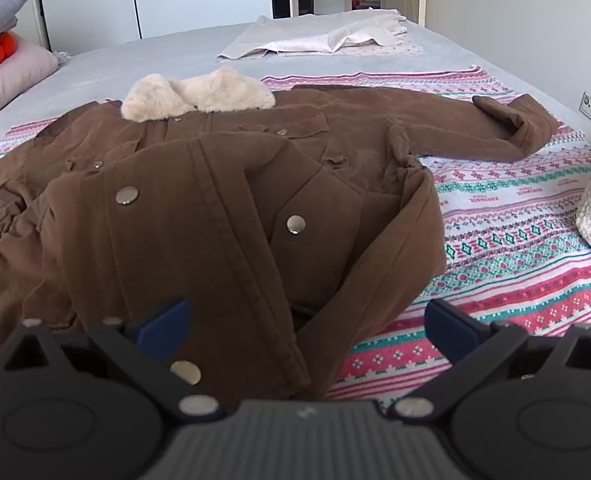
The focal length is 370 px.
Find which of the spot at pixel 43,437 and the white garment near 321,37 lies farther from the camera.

the white garment near 321,37

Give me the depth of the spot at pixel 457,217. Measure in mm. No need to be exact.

about 335 millimeters

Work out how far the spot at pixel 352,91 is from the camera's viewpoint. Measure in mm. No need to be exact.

about 527 millimeters

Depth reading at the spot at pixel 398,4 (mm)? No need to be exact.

about 2011 millimeters

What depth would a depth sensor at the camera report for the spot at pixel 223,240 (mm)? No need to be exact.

about 190 millimeters

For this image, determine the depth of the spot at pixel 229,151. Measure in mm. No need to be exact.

about 229 millimeters

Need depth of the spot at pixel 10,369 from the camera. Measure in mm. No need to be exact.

about 61 millimeters

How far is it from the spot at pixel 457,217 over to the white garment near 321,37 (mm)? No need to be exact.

about 726 millimeters

